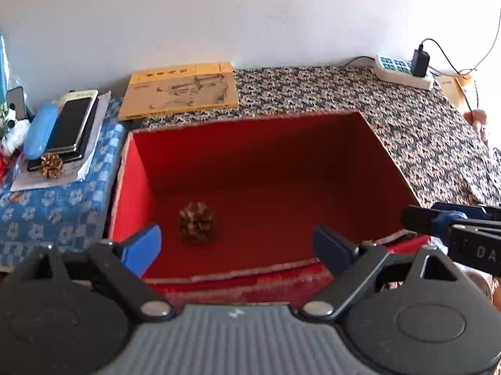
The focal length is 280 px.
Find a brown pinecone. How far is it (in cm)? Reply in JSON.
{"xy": [197, 218], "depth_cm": 32.0}
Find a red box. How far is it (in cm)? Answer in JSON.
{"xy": [278, 177], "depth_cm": 38.0}
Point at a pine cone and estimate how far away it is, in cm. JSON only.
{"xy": [53, 169], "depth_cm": 42.9}
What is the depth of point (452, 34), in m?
0.591
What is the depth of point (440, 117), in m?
0.512
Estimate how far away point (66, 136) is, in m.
0.478
